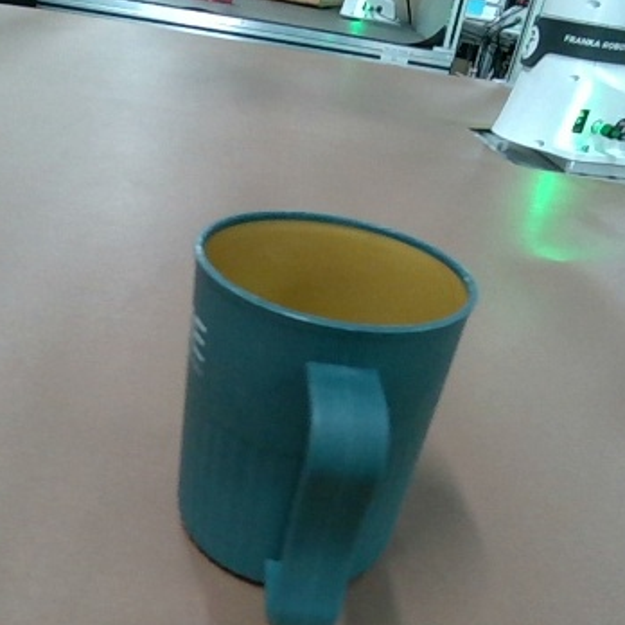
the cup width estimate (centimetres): 7
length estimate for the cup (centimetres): 12
